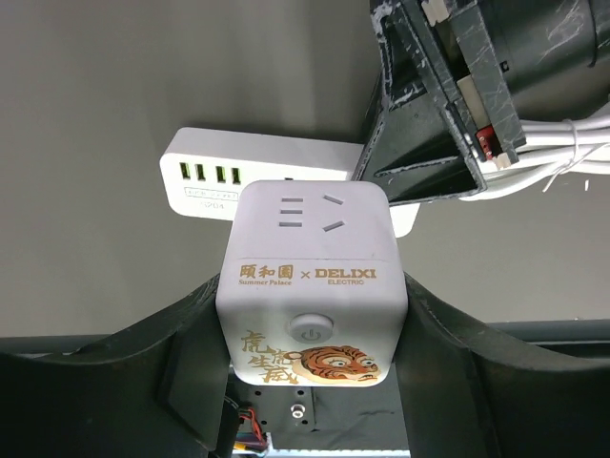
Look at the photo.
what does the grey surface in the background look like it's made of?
hard to tell, just smooth and matte
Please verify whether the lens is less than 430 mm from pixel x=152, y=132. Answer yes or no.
yes
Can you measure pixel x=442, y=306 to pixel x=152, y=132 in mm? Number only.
230
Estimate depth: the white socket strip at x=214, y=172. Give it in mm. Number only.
227
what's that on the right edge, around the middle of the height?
it's a bundle of white cables held together with a tie.
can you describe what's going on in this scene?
a gripper with dark fingers is holding a white cube-shaped power socket with a tiger picture on it. behind it on a grey surface there's a long white power strip with usb ports, some white cables and part of another black gripper-like device. along the bottom you can see some dark hardware with a few coloured wires.
